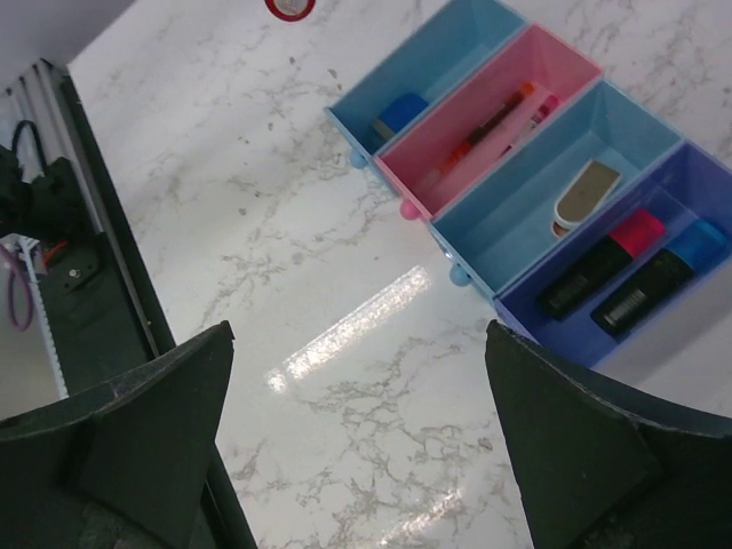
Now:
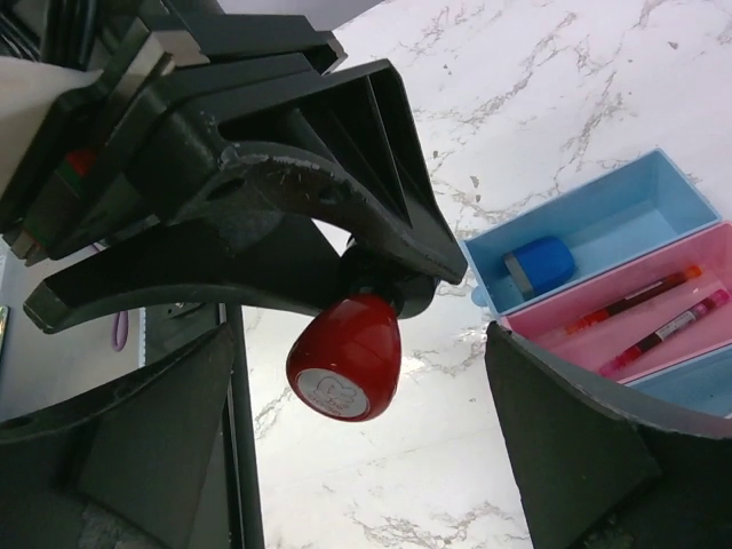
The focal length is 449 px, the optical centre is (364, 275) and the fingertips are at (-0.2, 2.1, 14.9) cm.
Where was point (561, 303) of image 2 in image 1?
[423, 135]
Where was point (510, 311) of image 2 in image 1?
[381, 151]
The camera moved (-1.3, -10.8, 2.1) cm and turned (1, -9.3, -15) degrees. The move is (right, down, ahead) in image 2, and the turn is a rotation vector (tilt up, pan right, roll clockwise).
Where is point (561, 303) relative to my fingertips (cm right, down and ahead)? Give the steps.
Match in image 1: (423, 135)
Lens distortion: small
Corrected for the turn = (423, 135) rotated by (-1, 9.3, 15) degrees = (533, 168)
Shift in y = 168 - 303 = -135 px
Pixels from centre = 168 - 275 = -107 px
Depth = (focal length · move down - pixels from centre · move ahead) / shift = (449 · (-10.8) - (-107) · 2.1) / (-135) = (-4849.2 - (-224.7)) / (-135) = -4624.5 / (-135) = 34.3 cm
Right of the camera = (x - centre x) · depth / focal length = (561 - 364) · 34.3 / 449 = 15.0 cm
Down from the camera = (y - centre y) · depth / focal length = (303 - 275) · 34.3 / 449 = 2.1 cm
Offset = (right, down, depth) - fingertips = (15.0, 2.1, 34.3) - (-0.2, 2.1, 14.9) = (15.2, 0.0, 19.4) cm
Between the fingers? no
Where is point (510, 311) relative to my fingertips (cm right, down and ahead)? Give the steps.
Match in image 1: (381, 151)
Lens distortion: small
Corrected for the turn = (381, 151) rotated by (-1, 9.3, 15) degrees = (486, 175)
Shift in y = 175 - 311 = -136 px
Pixels from centre = 175 - 275 = -100 px
Depth = (focal length · move down - pixels from centre · move ahead) / shift = (449 · (-10.8) - (-100) · 2.1) / (-136) = (-4849.2 - (-210)) / (-136) = -4639.2 / (-136) = 34.1 cm
Right of the camera = (x - centre x) · depth / focal length = (510 - 364) · 34.1 / 449 = 11.1 cm
Down from the camera = (y - centre y) · depth / focal length = (311 - 275) · 34.1 / 449 = 2.7 cm
Offset = (right, down, depth) - fingertips = (11.1, 2.7, 34.1) - (-0.2, 2.1, 14.9) = (11.3, 0.6, 19.2) cm
Between the fingers? no
